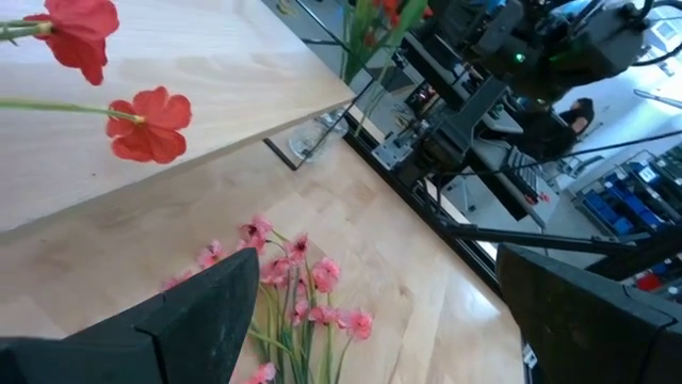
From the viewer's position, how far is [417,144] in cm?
66.4

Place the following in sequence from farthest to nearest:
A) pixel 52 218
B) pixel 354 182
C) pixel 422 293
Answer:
pixel 354 182 > pixel 422 293 > pixel 52 218

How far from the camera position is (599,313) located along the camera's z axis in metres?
0.068

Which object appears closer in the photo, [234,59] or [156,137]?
[156,137]

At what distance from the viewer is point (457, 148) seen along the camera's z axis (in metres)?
0.618

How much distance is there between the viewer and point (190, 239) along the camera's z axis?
13.15 inches

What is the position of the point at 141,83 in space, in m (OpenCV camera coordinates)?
(-0.119, -0.066, 0.201)

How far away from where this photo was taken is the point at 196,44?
26.9 centimetres

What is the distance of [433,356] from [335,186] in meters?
0.283

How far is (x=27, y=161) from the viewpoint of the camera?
13.5cm

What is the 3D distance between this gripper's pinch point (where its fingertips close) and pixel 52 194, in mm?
129

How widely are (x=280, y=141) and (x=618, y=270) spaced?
599mm

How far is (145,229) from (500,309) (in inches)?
24.08

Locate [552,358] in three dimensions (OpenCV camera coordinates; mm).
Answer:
(50, 39, 81)

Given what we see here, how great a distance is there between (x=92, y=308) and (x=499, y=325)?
0.601 m

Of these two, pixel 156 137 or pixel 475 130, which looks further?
pixel 475 130

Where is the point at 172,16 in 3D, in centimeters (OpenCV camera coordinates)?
(-13.6, -14.2, 27.1)

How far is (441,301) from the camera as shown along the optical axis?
54.2 centimetres

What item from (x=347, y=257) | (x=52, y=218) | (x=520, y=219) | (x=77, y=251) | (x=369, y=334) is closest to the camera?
(x=52, y=218)

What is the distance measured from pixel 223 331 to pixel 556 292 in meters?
0.079

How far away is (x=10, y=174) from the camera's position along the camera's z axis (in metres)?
0.129

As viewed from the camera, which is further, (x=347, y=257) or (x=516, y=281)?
(x=347, y=257)

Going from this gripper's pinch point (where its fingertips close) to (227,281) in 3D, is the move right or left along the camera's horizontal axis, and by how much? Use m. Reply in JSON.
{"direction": "left", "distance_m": 0.038}

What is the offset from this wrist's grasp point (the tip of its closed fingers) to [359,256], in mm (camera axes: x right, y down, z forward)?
(12, 66, 373)

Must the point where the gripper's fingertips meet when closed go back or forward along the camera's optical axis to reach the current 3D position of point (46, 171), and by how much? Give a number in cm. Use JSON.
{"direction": "forward", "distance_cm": 2.8}

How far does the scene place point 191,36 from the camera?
0.271 m

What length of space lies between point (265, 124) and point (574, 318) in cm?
23.5
